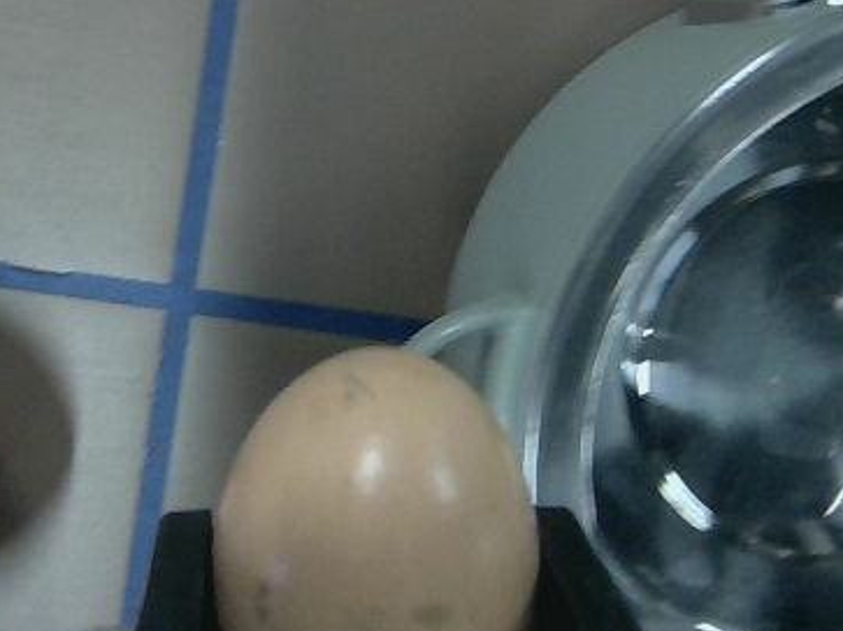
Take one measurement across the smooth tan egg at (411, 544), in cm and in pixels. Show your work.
Physical span ≈ 4.1 cm
Edge pixels: (214, 544), (537, 544)
Span in pixels = 537 - 214 = 323 px
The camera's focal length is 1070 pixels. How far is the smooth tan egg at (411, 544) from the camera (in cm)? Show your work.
Distance from the camera = focal length · physical span / span in pixels = 1070 · 4.1 / 323 = 13.6 cm
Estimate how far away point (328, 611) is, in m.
0.124
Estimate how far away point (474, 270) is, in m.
0.325
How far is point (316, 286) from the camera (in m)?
0.390
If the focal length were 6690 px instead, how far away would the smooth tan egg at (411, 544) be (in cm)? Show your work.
Distance from the camera = focal length · physical span / span in pixels = 6690 · 4.1 / 323 = 84.9 cm
